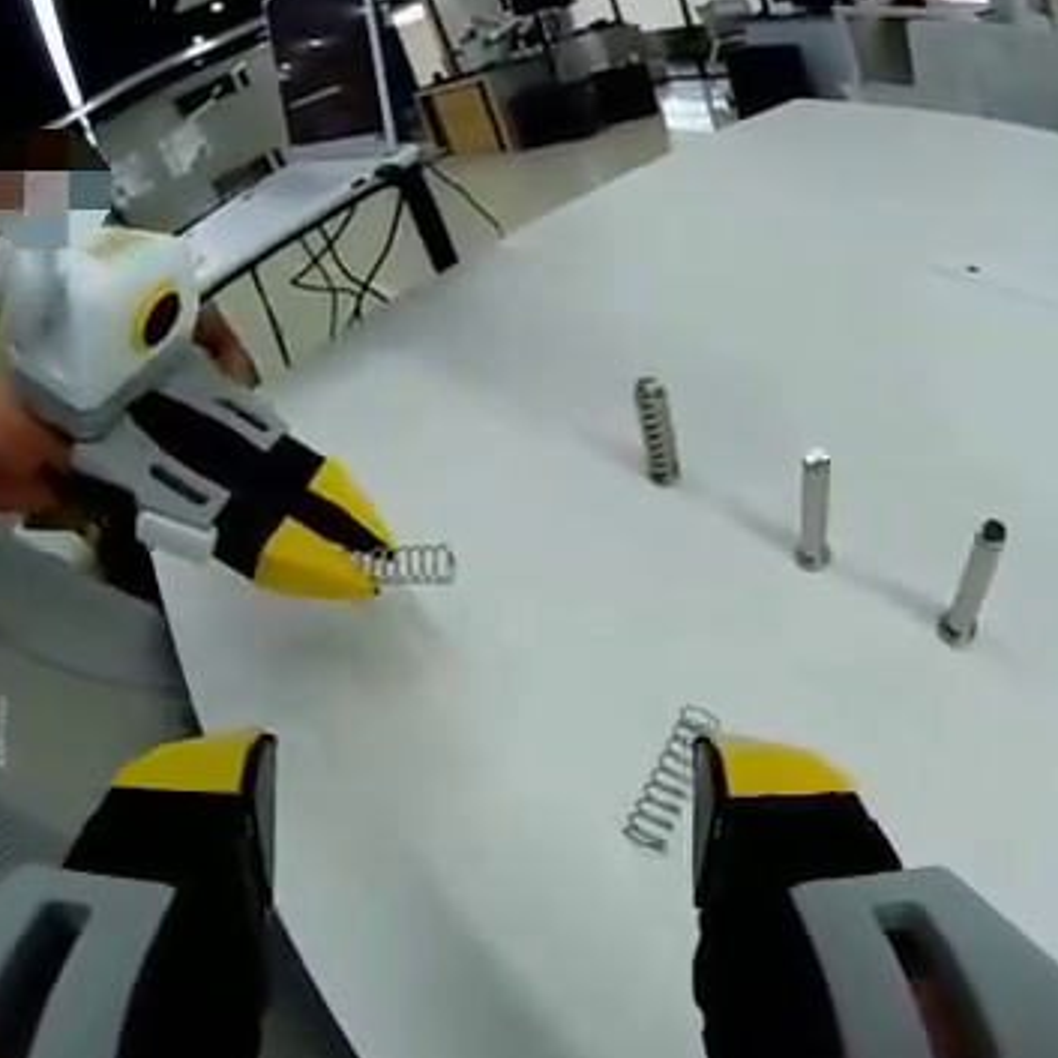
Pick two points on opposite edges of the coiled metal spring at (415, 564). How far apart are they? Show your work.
Real size ≈ 3.6 cm
Opposite edges: (364, 567), (454, 562)
Apparent size = √((454 − 364)² + (567 − 562)²) = 90 px
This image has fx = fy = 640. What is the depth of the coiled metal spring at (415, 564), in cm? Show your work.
Depth = focal length × real size / apparent size = 640 × 3.6 / 90 = 25.6 cm
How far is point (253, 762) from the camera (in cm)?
9.2
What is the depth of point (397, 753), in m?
0.245
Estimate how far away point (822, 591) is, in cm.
23.2
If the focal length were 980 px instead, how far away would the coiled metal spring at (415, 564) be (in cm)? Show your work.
Depth = focal length × real size / apparent size = 980 × 3.6 / 90 = 39.2 cm
